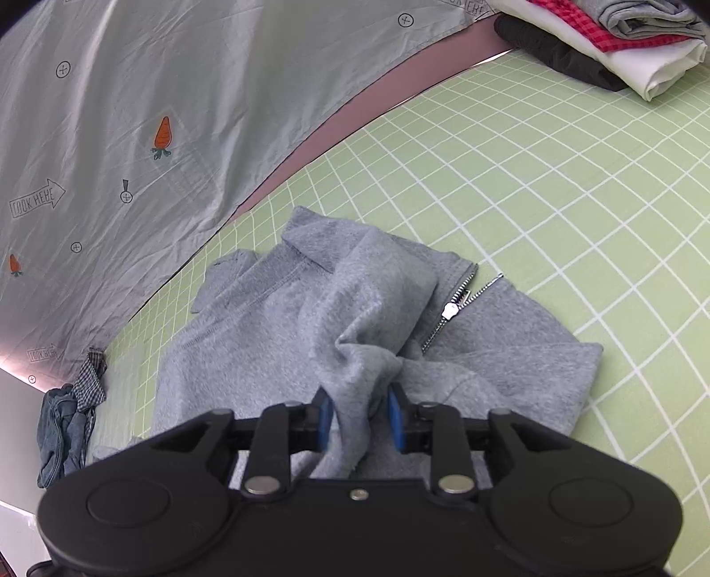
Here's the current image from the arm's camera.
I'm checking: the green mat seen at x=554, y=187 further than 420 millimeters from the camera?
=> No.
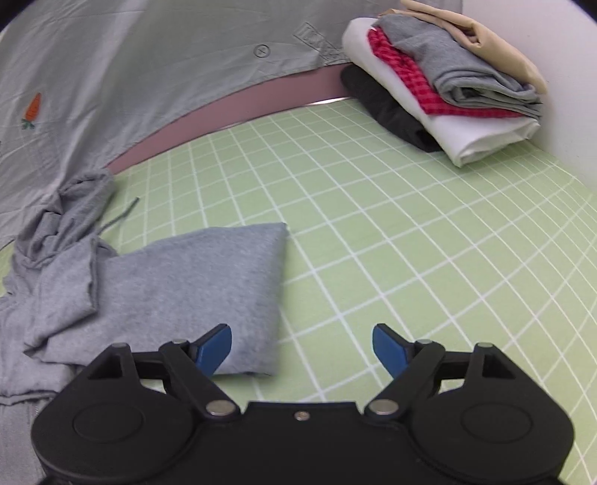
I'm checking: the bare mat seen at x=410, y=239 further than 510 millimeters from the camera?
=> No.
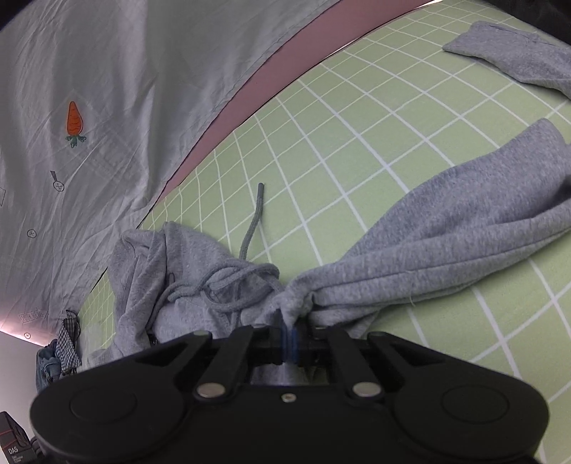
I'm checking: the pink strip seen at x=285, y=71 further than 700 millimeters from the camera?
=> No.
